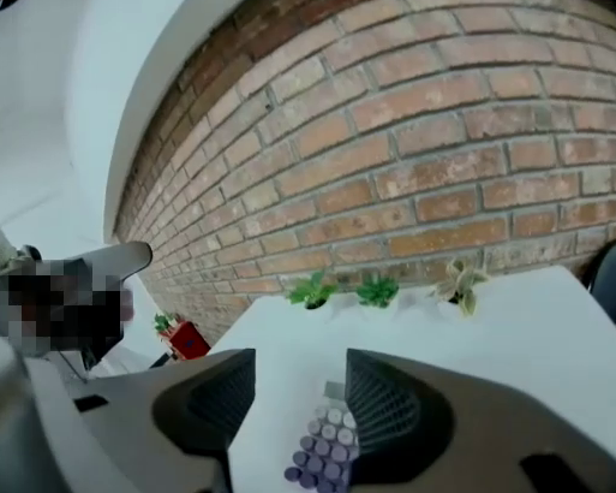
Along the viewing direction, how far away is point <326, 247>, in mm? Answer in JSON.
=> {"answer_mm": 396}
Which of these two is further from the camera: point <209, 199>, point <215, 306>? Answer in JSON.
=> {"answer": "point <215, 306>"}
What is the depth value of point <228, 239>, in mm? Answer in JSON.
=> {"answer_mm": 518}
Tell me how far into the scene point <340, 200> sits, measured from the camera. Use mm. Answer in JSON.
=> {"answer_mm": 341}
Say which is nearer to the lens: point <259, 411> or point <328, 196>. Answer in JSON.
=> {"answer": "point <259, 411>"}
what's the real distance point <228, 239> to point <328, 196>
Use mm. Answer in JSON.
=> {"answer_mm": 334}
